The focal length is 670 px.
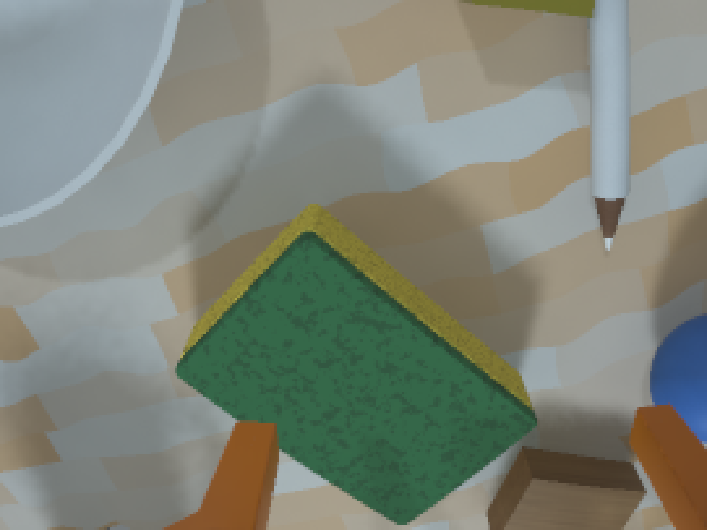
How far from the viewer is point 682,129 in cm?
21.0

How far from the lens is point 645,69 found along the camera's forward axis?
0.660 feet

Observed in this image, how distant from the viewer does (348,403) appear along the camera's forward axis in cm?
21.8

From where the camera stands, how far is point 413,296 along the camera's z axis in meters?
0.223

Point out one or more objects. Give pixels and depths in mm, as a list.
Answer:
- block [564, 502]: 254 mm
- sponge [356, 372]: 213 mm
- marker [609, 87]: 192 mm

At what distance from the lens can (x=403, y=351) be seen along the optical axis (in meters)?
0.209
